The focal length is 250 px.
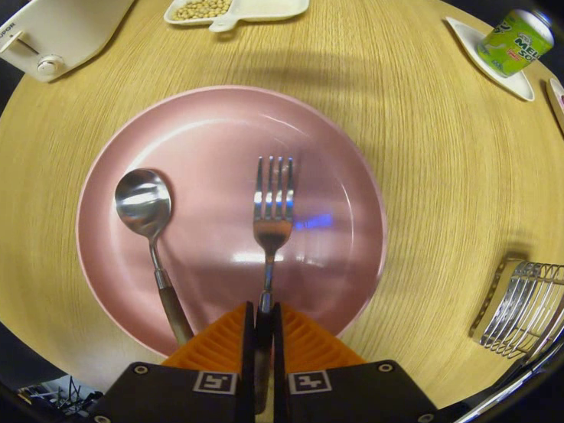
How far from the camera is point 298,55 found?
180 mm

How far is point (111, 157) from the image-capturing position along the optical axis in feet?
0.473

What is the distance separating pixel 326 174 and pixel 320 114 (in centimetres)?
4.5

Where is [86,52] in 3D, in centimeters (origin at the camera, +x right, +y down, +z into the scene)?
(-21.5, -20.6, 15.5)

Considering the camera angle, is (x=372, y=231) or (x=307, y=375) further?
(x=372, y=231)

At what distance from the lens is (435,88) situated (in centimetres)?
17.7

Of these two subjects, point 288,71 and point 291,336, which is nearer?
point 291,336

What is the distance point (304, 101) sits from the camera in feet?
0.581

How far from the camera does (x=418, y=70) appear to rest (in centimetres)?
17.9

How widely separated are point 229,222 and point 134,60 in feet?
0.727

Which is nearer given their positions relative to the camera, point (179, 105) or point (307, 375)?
point (307, 375)

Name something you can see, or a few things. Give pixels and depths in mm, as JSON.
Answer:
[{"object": "plate", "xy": [197, 142], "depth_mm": 163}, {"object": "fork", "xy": [272, 207], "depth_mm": 157}]

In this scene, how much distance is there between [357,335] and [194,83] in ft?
0.888

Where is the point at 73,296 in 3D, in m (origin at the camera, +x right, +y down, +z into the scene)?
(-0.201, 0.098, 0.168)

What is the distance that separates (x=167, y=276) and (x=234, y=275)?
0.046 metres

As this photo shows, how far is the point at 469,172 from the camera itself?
0.173m

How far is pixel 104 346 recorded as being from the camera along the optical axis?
0.545ft

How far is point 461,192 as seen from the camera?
17.3cm
